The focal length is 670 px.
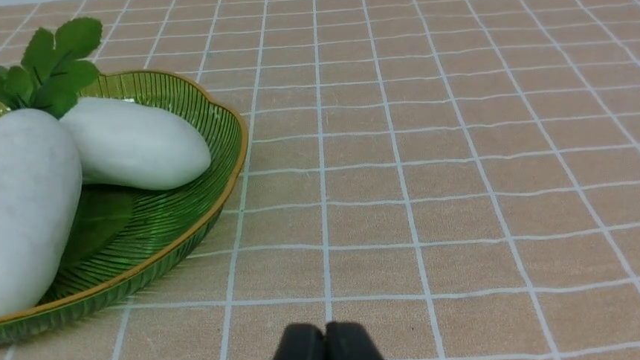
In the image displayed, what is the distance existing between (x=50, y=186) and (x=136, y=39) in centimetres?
33.9

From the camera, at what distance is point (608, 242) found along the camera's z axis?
13.92 inches

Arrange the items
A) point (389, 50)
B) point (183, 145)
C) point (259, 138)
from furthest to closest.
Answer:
1. point (389, 50)
2. point (259, 138)
3. point (183, 145)

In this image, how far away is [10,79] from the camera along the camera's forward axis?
0.374 m

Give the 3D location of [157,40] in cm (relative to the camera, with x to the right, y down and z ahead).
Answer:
(-15.3, -13.1, 63.4)

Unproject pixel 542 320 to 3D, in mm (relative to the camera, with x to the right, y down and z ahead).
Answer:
(102, 65, 312)

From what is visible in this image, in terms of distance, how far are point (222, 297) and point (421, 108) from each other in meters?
0.225

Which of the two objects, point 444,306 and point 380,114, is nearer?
point 444,306

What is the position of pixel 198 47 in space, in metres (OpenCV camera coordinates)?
(-0.111, -0.120, 0.613)

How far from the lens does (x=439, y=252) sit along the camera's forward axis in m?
0.356

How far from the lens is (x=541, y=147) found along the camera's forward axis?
43.6 centimetres

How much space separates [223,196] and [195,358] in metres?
0.080

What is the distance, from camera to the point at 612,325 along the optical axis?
30.7 centimetres

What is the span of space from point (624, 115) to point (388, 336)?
10.17 inches

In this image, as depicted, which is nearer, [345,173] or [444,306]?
[444,306]

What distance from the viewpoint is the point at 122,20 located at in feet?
2.244

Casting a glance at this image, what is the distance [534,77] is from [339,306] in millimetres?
283

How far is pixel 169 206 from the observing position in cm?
39.6

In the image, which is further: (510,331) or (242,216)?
(242,216)

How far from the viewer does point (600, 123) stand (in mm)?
456

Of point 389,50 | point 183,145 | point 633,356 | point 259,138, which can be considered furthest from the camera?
point 389,50

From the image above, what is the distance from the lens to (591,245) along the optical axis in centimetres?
35.3

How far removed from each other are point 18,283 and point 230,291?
0.325ft
